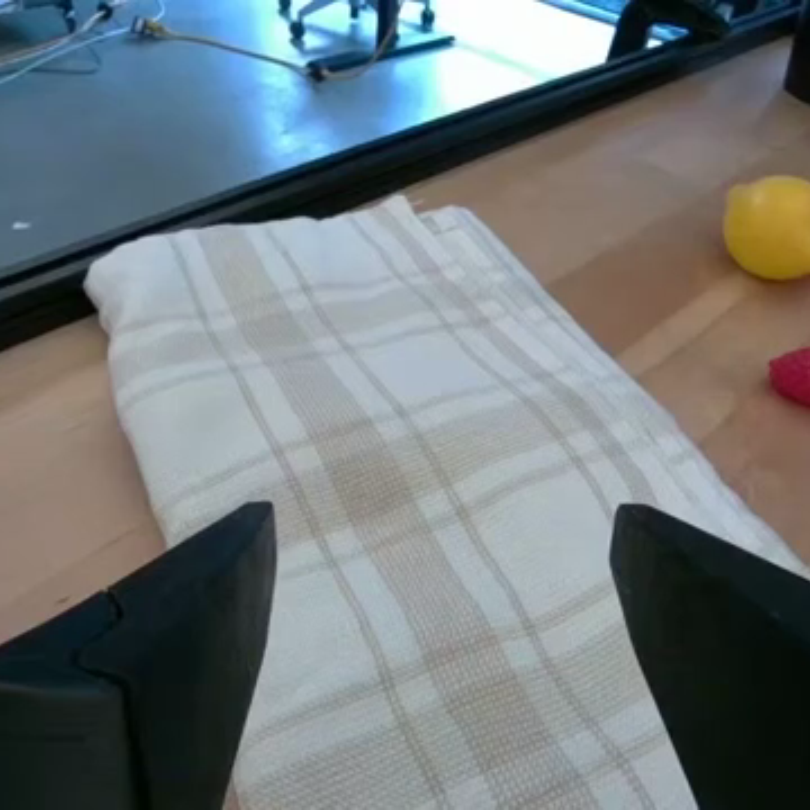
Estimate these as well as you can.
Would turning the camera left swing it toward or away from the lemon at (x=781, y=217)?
away from

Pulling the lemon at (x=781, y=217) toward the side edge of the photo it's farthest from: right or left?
left

